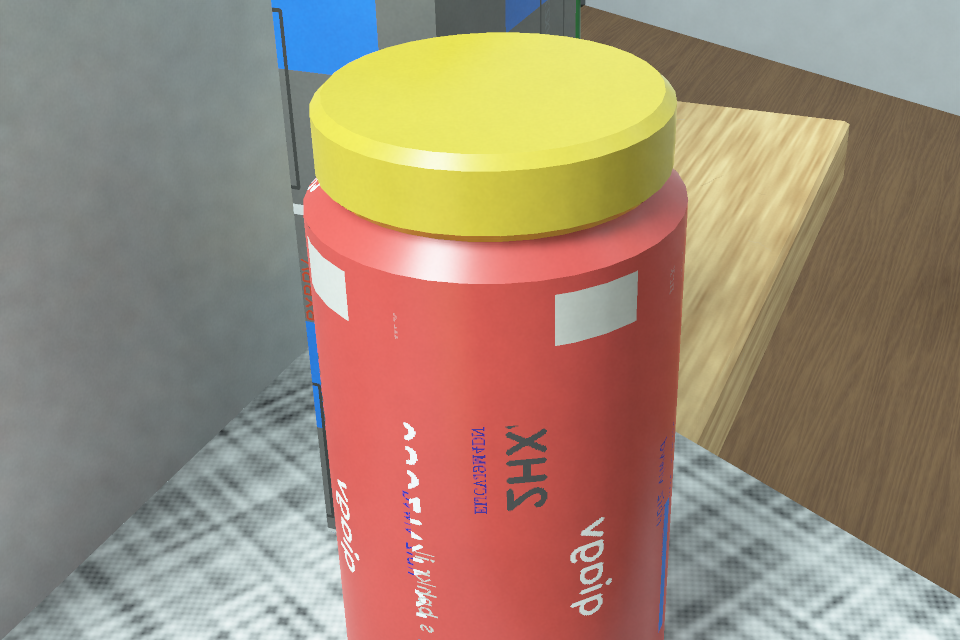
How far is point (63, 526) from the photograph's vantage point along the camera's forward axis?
1.079ft

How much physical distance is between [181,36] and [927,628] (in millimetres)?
232

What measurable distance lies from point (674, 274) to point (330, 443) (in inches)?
2.87

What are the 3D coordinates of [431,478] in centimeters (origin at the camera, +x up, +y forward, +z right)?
(-2.7, 23.1, -0.8)

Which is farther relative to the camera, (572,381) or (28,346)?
(28,346)

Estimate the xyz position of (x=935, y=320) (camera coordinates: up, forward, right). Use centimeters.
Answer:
(-0.1, 208.9, 71.5)

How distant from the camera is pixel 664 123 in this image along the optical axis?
21.7 cm

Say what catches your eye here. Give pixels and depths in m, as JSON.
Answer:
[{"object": "jar", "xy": [499, 336], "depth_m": 0.214}]

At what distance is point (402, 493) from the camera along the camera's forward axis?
236mm

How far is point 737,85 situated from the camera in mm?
3017

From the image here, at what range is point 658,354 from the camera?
23.3 cm

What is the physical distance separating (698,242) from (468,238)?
28.9cm

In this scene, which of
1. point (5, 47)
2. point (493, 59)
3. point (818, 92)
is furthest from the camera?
point (818, 92)

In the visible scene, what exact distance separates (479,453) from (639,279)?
40 millimetres

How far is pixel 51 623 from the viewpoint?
12.58 inches

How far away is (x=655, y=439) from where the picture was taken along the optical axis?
242mm

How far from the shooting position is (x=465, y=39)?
0.824 ft

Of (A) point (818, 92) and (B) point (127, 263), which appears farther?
(A) point (818, 92)
